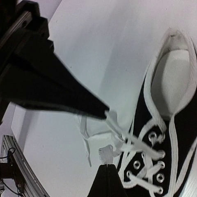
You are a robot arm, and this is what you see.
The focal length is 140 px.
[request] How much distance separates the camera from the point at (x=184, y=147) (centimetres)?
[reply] 10.0 cm
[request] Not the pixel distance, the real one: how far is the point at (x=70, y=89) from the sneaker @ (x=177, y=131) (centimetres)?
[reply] 9.1 cm
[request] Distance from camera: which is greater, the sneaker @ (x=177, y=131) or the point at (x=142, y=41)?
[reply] The point at (x=142, y=41)
